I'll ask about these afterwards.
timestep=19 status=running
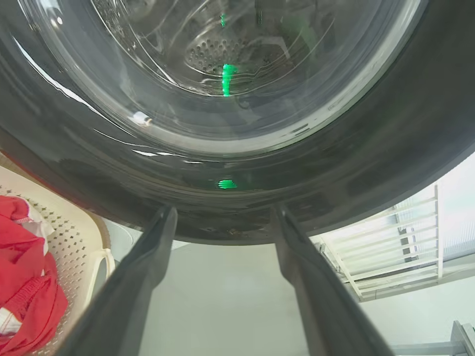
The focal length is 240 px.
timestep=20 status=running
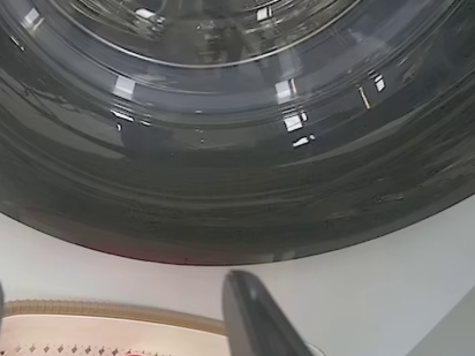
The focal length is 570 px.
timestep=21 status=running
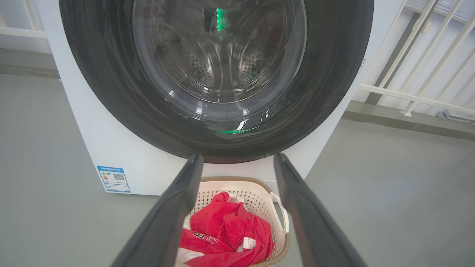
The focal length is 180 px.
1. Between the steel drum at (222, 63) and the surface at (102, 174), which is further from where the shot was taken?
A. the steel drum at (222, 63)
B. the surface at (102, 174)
B
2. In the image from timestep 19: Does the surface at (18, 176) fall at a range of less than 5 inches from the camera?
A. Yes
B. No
B
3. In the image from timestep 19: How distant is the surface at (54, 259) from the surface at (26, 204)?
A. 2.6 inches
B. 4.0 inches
B
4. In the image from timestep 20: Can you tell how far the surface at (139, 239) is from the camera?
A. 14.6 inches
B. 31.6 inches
A
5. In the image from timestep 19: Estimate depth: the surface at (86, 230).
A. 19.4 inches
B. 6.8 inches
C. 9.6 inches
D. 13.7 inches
D
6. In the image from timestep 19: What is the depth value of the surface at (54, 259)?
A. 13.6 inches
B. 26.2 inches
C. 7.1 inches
A
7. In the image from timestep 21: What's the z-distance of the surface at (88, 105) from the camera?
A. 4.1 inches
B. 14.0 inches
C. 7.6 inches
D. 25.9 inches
B
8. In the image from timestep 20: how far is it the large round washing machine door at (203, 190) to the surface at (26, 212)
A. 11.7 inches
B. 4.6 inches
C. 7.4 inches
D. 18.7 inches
B
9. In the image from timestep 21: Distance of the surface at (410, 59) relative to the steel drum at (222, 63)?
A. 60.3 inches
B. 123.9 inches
A
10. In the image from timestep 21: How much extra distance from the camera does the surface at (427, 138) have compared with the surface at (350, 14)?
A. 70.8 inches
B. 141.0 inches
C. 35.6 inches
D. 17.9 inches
C
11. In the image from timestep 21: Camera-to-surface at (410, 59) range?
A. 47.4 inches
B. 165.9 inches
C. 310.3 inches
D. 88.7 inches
A
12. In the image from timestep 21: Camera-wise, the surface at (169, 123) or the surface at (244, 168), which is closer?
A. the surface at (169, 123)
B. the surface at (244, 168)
A
